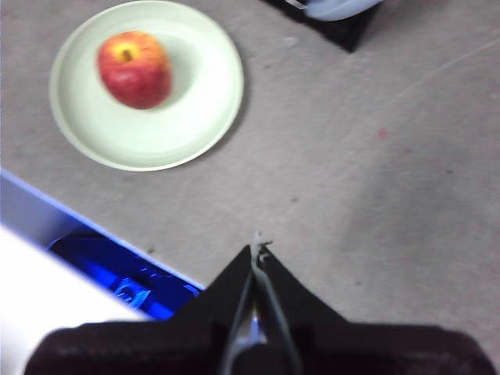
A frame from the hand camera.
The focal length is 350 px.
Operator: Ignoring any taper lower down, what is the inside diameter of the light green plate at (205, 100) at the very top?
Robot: 19.1 cm
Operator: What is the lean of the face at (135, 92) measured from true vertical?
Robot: 21 deg
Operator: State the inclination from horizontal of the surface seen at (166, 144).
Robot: 2 deg
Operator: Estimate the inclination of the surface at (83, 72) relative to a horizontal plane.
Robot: 24 deg
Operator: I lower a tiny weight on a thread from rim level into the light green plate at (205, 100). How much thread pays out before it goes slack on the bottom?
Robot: 2.0 cm
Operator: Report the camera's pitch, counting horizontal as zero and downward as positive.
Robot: 78 deg
